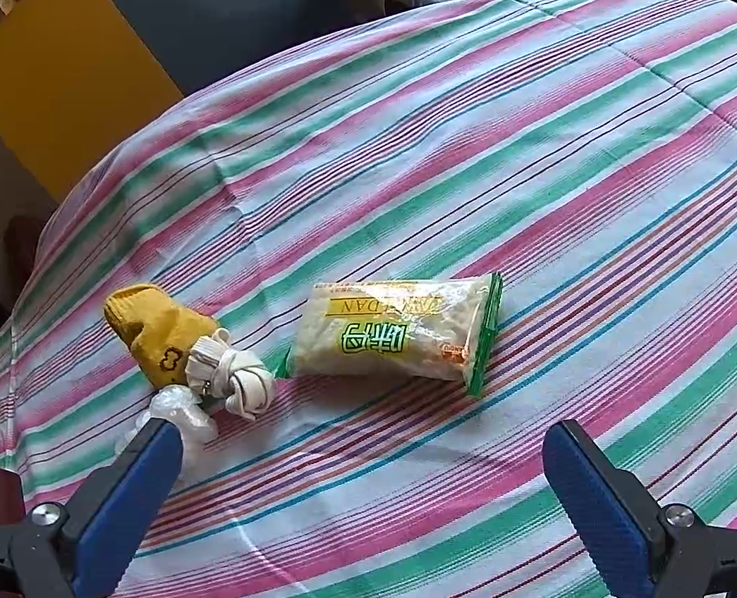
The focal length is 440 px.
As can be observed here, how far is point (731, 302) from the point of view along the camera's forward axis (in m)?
0.156

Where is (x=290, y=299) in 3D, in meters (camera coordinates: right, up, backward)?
(-0.048, -0.001, -0.262)

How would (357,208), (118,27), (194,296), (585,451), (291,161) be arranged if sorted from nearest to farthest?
(585,451) < (357,208) < (194,296) < (291,161) < (118,27)

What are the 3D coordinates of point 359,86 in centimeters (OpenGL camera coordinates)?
(-0.8, 18.5, -34.6)

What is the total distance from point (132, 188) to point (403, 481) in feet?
1.091

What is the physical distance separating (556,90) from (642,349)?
0.199 meters

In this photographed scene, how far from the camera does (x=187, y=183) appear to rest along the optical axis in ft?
1.107

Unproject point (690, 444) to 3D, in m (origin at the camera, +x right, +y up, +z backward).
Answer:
(0.136, -0.061, -0.138)

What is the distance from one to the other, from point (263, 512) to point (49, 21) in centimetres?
92.8

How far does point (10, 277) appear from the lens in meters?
0.822

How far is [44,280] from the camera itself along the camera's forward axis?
0.377 meters

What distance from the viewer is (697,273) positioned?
0.560 feet

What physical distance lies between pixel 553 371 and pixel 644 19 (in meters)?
0.343

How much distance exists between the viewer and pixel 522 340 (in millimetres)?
195

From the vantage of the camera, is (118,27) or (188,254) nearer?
(188,254)

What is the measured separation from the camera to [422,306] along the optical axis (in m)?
0.199

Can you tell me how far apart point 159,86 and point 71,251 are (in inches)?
20.06

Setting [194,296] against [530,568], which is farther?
[194,296]

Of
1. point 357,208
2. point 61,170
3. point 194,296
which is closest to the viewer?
point 357,208

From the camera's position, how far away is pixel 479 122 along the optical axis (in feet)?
0.902

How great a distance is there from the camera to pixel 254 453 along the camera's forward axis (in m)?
0.220

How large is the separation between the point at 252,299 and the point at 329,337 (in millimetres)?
87
